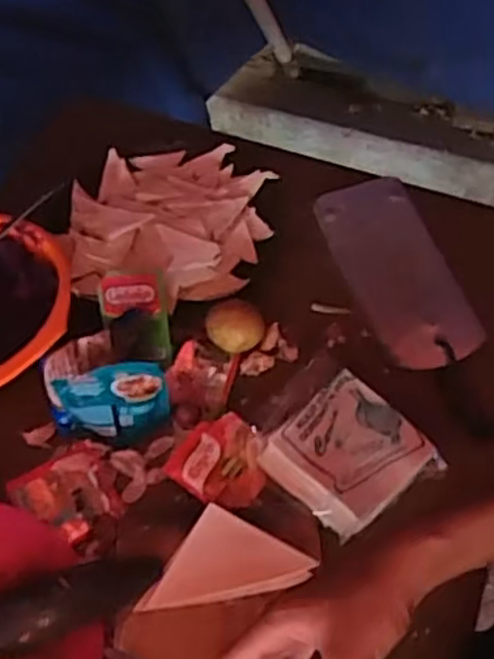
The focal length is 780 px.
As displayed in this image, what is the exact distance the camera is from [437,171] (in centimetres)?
178.5

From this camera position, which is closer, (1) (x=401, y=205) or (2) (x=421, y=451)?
(2) (x=421, y=451)

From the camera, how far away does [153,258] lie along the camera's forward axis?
30.37 inches

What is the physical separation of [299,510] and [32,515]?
221 millimetres

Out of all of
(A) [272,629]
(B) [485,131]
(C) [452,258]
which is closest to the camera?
(A) [272,629]

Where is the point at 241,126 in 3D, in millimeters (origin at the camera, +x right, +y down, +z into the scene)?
(-14, -501, 1898)

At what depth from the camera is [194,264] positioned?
776 mm

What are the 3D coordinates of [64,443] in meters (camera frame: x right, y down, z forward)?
(-0.164, 0.103, 0.712)

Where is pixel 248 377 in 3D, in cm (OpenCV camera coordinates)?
(0.2, 4.5, 73.2)

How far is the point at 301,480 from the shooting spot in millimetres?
654

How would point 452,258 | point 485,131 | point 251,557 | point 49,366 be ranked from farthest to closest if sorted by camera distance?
point 485,131 > point 452,258 > point 49,366 > point 251,557

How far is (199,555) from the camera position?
2.073ft

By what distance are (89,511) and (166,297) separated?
0.223 metres

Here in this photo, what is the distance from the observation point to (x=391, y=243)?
2.682 feet

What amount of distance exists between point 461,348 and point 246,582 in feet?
0.991

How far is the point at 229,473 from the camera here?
67.9cm

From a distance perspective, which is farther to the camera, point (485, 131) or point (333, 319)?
point (485, 131)

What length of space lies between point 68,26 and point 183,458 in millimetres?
808

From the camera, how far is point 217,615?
0.615m

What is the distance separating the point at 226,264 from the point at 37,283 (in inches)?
7.42

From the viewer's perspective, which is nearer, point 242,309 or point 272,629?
point 272,629

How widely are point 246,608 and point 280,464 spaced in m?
0.118

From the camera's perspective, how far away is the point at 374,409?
674 millimetres
